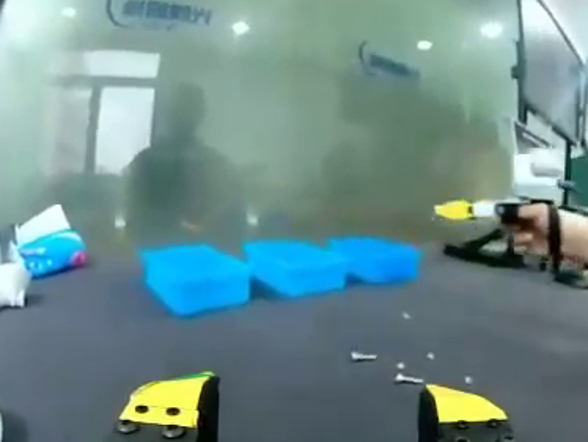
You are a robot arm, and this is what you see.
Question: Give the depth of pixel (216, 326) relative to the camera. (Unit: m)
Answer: 0.395

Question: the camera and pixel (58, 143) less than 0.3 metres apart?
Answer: No.

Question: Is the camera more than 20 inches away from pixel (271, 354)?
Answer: No.

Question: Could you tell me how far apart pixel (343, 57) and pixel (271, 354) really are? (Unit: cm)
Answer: 74.5

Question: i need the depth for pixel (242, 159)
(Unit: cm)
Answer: 71.5

